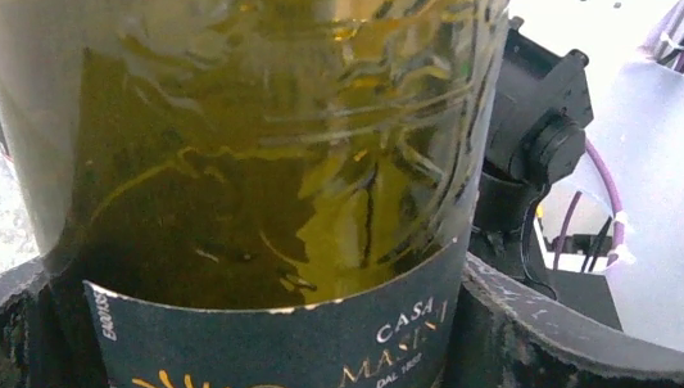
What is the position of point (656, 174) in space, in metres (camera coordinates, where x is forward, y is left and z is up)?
(0.490, -0.265, 0.018)

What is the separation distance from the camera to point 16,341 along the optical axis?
84 mm

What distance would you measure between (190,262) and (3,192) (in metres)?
0.44

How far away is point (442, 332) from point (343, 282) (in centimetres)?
3.0

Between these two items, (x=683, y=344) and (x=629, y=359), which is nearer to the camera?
(x=629, y=359)

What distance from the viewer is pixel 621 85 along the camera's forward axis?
58.4 centimetres

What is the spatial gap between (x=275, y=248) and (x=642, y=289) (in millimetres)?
404

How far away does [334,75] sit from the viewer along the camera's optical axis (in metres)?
0.06

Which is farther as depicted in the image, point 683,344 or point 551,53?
point 683,344

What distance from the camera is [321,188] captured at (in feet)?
0.22

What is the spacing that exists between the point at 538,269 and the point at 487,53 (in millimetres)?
355

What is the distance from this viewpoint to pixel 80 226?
7.0cm

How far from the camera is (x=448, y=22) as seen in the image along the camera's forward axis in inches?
2.60

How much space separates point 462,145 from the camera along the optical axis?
7.8 centimetres

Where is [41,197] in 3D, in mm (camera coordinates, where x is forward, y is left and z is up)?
(72, 41, 0)

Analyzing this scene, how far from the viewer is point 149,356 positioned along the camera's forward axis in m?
0.07

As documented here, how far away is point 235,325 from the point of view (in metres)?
0.07

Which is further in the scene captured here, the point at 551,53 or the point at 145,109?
the point at 551,53

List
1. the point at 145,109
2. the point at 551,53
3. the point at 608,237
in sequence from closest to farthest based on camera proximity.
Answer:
the point at 145,109 → the point at 551,53 → the point at 608,237

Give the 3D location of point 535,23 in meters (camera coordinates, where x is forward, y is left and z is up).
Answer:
(0.348, -0.119, 0.105)

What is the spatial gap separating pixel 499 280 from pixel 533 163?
0.25 metres

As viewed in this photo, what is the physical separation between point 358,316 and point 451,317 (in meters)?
0.03

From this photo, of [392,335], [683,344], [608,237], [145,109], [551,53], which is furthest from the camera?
[608,237]
